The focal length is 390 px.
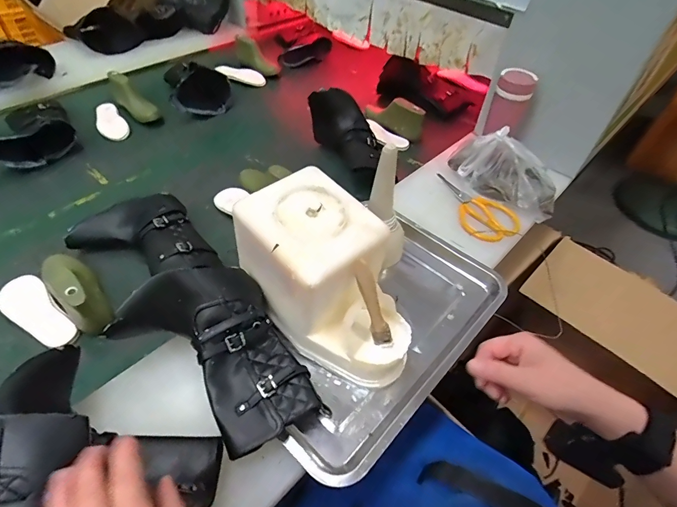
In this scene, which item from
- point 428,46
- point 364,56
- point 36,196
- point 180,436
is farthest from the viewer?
point 364,56

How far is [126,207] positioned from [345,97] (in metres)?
0.497

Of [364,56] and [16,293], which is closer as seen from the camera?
[16,293]

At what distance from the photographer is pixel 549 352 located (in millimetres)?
351

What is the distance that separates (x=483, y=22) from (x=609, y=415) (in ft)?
2.498

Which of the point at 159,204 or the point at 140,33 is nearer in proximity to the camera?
the point at 159,204

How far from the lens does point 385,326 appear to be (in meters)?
0.452

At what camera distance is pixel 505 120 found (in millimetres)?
810

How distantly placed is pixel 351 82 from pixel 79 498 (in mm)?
1064

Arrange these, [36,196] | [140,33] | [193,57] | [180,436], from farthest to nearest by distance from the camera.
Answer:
[193,57] → [140,33] → [36,196] → [180,436]

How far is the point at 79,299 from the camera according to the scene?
517 millimetres

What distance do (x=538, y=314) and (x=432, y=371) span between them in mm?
366

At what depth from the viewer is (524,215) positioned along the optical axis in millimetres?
706

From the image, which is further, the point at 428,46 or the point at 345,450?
the point at 428,46

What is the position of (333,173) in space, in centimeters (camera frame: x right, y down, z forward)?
(-0.9, -16.4, 79.2)

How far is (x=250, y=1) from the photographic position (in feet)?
4.036

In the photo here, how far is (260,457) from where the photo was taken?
430mm

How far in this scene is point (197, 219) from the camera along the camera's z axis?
74.1cm

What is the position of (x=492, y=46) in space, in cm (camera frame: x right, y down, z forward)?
(31.8, -42.6, 79.9)

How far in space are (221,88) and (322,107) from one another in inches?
12.80

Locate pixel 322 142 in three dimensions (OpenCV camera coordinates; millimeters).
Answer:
(-36, -251, 878)

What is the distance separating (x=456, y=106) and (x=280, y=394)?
896mm

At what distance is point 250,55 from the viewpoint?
3.803ft
